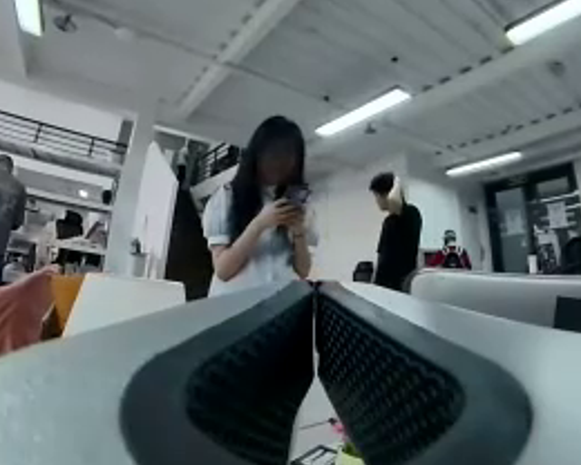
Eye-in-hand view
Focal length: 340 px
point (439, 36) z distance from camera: 2.362 meters.
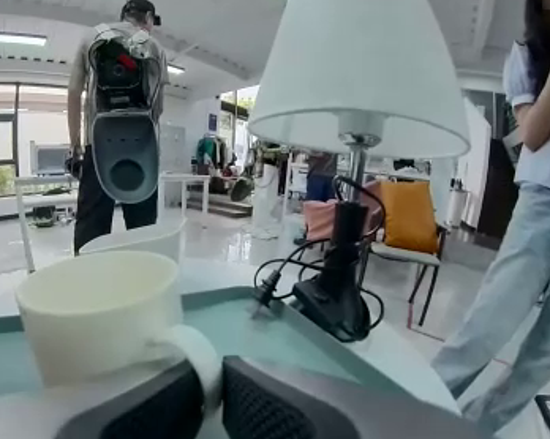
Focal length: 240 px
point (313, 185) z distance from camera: 2.805 meters.
